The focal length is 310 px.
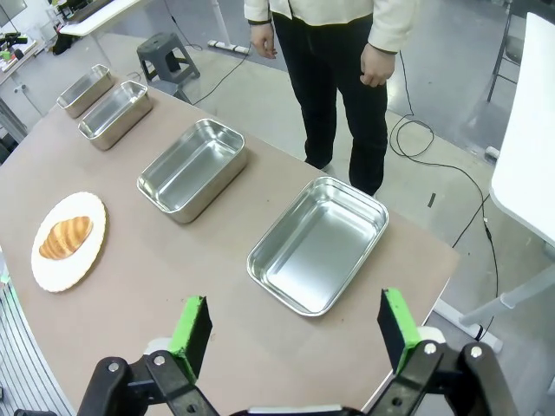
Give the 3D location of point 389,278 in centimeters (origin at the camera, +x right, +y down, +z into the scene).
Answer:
(15.7, 9.0, 41.6)

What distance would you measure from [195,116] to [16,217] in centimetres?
55.4

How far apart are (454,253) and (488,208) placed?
123.6cm

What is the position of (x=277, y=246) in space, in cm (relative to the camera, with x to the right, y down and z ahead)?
(0.0, 4.6, 44.8)

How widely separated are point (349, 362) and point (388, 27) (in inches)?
27.07

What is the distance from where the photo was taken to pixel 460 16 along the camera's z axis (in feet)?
7.670

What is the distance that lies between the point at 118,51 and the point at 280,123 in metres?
2.458

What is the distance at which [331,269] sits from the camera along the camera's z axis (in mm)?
436

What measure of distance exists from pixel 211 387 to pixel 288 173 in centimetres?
36.0

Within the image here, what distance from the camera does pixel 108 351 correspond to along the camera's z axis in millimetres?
418

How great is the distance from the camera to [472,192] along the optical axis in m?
1.409

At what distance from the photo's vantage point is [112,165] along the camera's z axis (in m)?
0.625

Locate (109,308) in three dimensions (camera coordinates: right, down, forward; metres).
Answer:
(-0.282, 0.158, 0.456)

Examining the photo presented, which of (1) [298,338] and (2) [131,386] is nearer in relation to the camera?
(2) [131,386]

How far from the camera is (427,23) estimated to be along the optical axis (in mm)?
2283

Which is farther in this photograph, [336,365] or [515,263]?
[515,263]

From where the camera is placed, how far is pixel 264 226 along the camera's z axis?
48.7cm

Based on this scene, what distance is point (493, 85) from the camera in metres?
1.619

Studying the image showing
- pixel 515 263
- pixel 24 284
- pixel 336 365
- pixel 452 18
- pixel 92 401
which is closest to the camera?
pixel 92 401

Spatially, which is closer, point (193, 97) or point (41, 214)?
point (41, 214)

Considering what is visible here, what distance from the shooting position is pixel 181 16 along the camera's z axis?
9.977 feet

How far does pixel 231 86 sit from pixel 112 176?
1765 mm

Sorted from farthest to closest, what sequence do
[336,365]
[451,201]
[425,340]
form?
[451,201], [336,365], [425,340]
